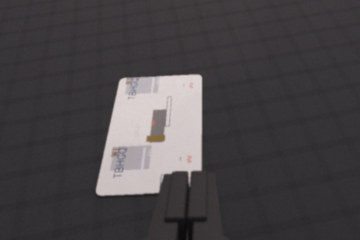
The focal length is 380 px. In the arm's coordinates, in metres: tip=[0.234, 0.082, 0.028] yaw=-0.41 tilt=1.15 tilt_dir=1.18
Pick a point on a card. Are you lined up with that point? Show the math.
Card: pixel (152, 133)
Spot straight below the gripper: (196, 217)
Offset right in the picture ≈ -0.025 m
Offset up in the picture ≈ 0.051 m
Picture right, in the arm's axes = (cos(yaw), sin(yaw)) = (cos(-0.41), sin(-0.41)) = (0.917, -0.399)
Picture up, in the arm's axes = (-sin(yaw), cos(yaw)) = (0.399, 0.917)
Move = offset right × picture right + offset up × picture up = -0.025 × (0.917, -0.399) + 0.051 × (0.399, 0.917) = (-0.003, 0.057) m
Goal = tip + move = (0.234, 0.082) + (-0.003, 0.057) = (0.231, 0.139) m
Length of the move = √((-0.003)² + 0.057²) = 0.057 m
Lined up (within 0.02 m)? 0.057 ≥ 0.02, so no
